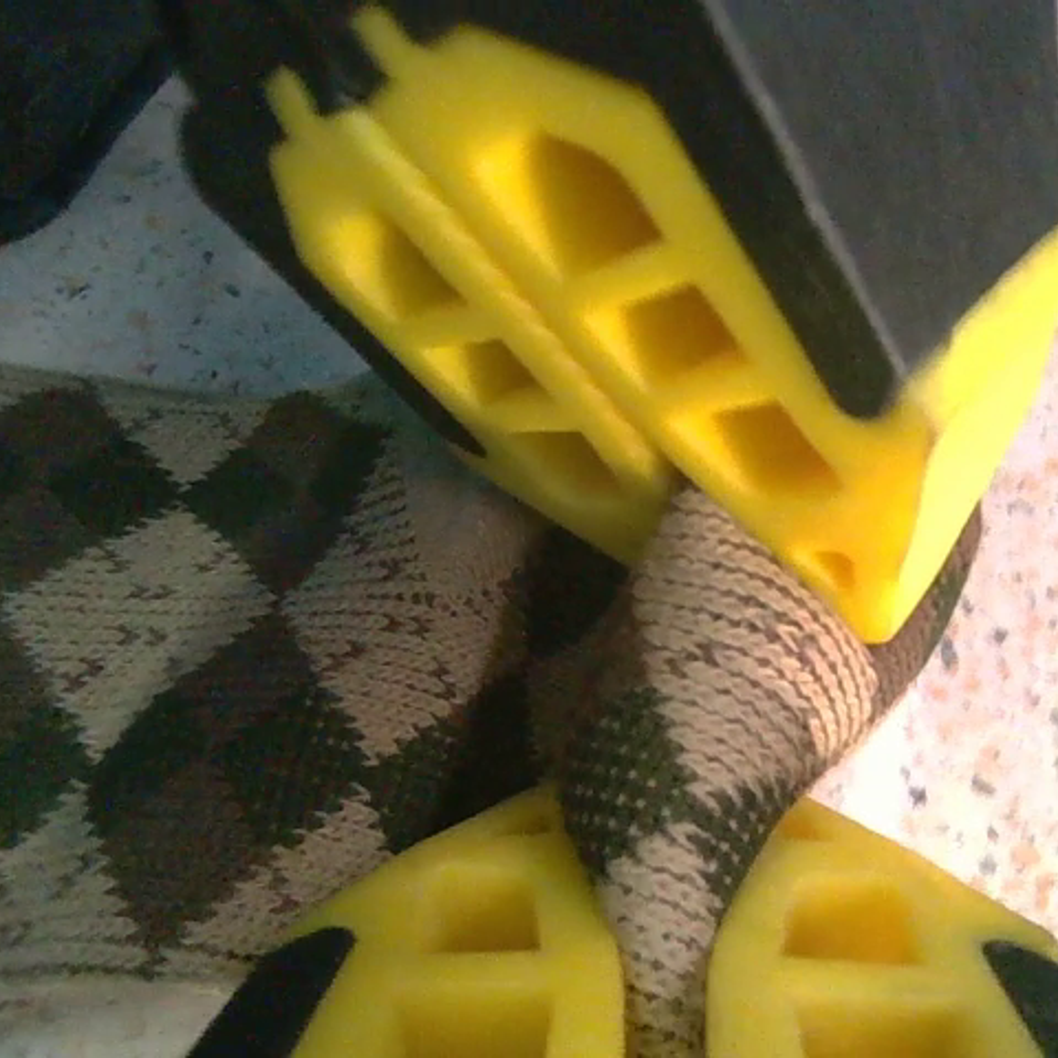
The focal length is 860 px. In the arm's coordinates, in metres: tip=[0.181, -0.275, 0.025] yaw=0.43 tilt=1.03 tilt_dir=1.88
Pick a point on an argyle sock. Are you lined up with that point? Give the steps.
Argyle sock: pixel (148, 640)
Where the gripper would land if lowered straight down: (663, 843)
Offset right in the image ~ -0.058 m
Offset up in the image ~ 0.019 m
Image right, in the arm's axes = (cos(yaw), sin(yaw)) = (cos(0.43), sin(0.43)) = (0.909, 0.417)
Image up, in the arm's axes = (-sin(yaw), cos(yaw)) = (-0.417, 0.909)
Move = offset right * image right + offset up * image up = -0.058 * (0.909, 0.417) + 0.019 * (-0.417, 0.909) = (-0.061, -0.007) m
Goal = tip + move = (0.181, -0.275) + (-0.061, -0.007) = (0.120, -0.282) m
Distance to move = sqrt((-0.061)**2 + (-0.007)**2) = 0.061 m
Lined up (within 0.02 m)? 0.061 >= 0.02, so no
